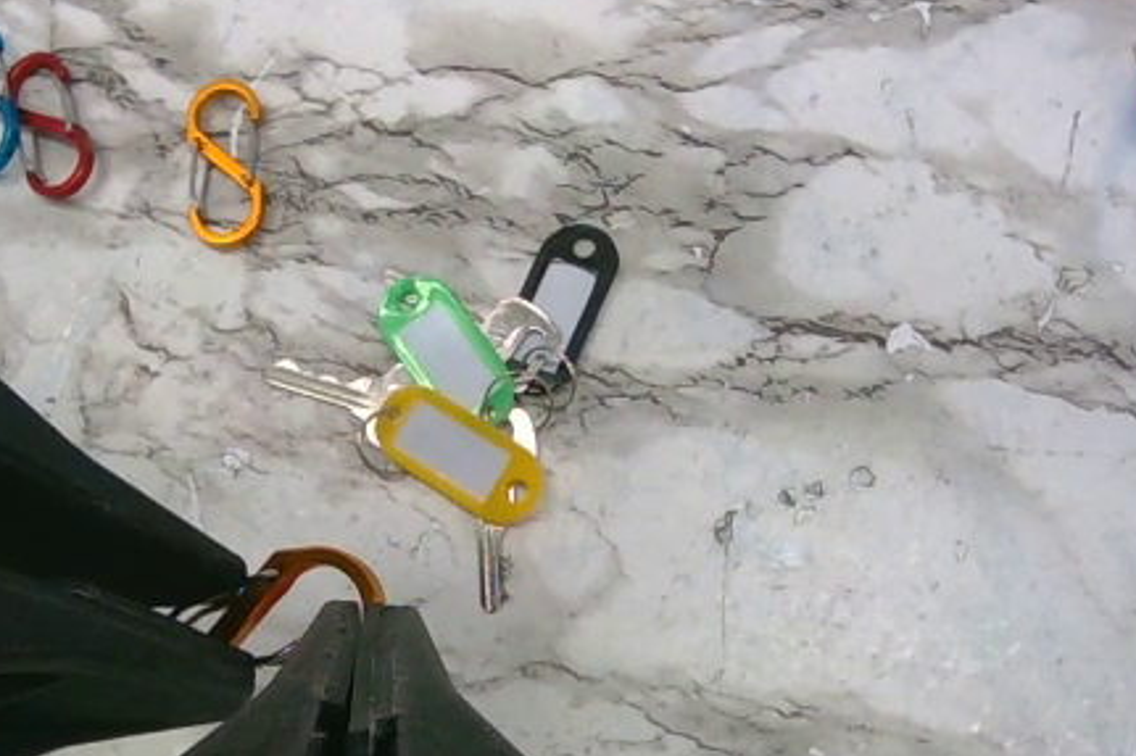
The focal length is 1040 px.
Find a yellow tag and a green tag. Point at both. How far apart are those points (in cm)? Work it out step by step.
Yellow tag: pixel (436, 438), depth ≈ 27.4 cm
Green tag: pixel (436, 338), depth ≈ 27.9 cm
Offset in the image plane ≈ 2.7 cm
Depth offset = 27.9 - 27.4 = 0.5 cm
Distance = √(offset in the image plane² + depth offset²) = √(2.7² + 0.5²) = 2.7 cm
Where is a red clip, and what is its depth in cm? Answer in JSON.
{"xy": [35, 122], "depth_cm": 31.2}
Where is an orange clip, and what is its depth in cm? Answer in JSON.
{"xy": [206, 154], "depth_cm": 30.1}
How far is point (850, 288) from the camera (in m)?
0.27
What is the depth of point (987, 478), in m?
0.25
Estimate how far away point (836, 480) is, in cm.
25.9
